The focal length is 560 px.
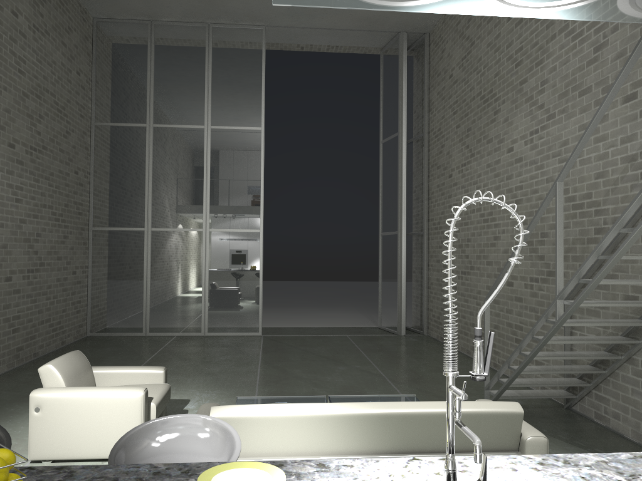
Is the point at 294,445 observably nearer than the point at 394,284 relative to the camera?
Yes

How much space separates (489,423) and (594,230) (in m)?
2.94

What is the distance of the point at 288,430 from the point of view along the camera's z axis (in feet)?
10.2

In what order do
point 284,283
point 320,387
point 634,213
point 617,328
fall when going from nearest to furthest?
point 634,213, point 617,328, point 320,387, point 284,283

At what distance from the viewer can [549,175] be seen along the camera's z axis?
20.4 ft

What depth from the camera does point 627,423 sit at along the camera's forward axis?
481cm

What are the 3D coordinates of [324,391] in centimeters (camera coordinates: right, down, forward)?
(4, 173, 634)

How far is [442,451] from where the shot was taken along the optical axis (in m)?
3.23

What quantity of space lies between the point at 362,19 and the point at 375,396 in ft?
25.4

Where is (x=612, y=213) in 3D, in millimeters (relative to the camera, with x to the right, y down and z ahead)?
(2655, -243, 5069)

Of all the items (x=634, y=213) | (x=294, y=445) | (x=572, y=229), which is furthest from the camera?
(x=572, y=229)

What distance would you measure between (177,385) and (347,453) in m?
3.90

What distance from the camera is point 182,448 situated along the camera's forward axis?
210cm

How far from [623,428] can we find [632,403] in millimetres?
283

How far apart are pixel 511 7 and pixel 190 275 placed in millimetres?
9966

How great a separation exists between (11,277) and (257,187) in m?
4.67

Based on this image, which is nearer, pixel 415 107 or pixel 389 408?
pixel 389 408

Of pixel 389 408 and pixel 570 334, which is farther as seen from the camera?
pixel 570 334

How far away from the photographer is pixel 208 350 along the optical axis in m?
8.98

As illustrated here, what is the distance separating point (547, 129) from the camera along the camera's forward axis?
6278 millimetres

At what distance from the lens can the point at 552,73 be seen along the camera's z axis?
6.19m

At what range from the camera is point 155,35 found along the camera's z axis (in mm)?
10600

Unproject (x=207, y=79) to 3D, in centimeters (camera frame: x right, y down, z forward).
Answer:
(-218, -308, 1065)
